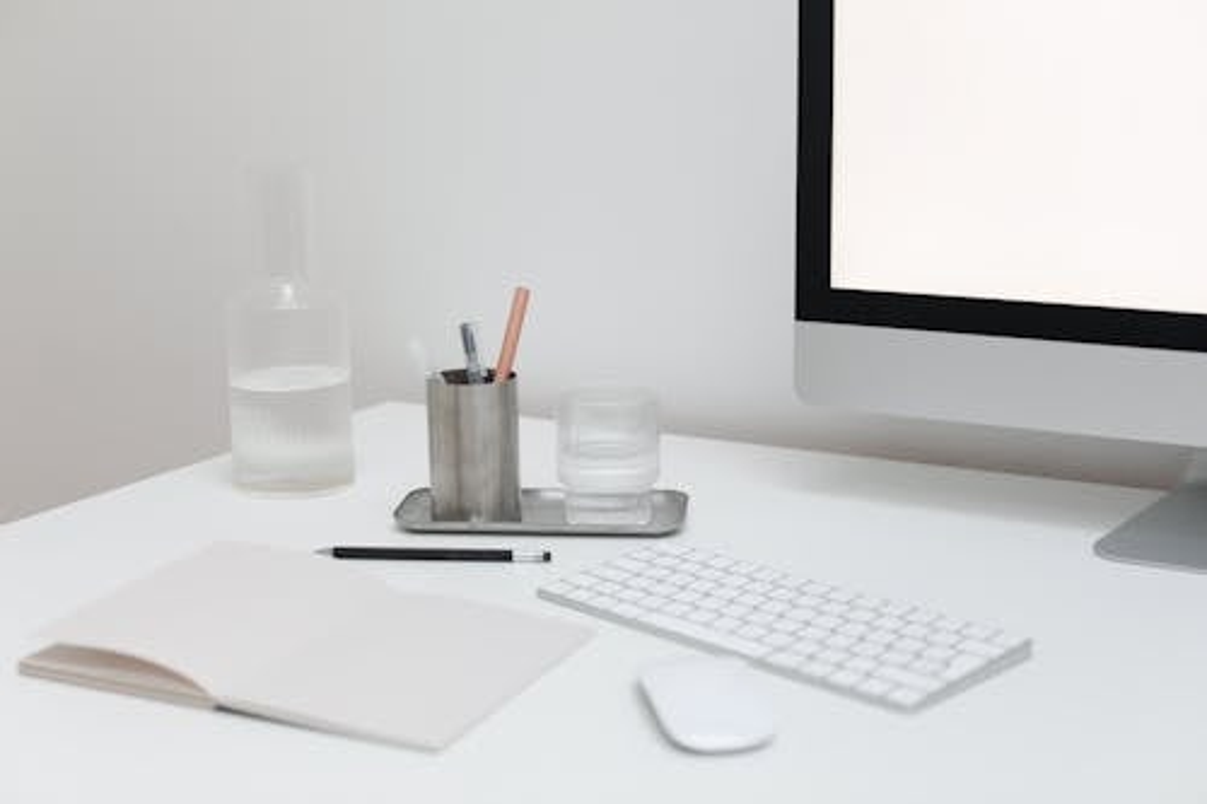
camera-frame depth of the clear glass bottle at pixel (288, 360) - 6 feet.
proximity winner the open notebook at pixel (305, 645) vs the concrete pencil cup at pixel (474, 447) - The open notebook.
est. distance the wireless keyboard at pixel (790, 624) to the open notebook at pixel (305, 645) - 1 foot.
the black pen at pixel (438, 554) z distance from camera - 5 feet.
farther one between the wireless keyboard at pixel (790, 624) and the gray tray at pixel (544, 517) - The gray tray.
